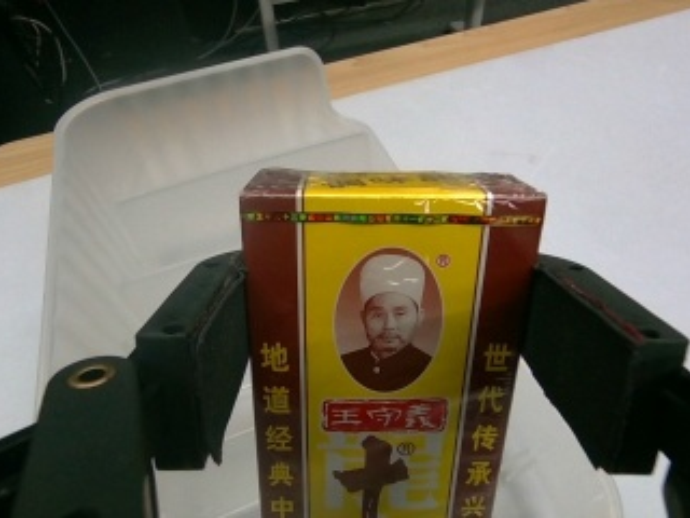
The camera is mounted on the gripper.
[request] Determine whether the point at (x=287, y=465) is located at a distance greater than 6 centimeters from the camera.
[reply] Yes.
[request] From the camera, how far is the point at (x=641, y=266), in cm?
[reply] 25 centimeters.
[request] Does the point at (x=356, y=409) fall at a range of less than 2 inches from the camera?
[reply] No.
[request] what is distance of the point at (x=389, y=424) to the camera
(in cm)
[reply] 10 centimeters.
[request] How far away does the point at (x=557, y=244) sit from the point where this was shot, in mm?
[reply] 261 millimeters.
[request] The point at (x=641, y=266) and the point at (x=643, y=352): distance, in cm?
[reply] 22 centimeters.
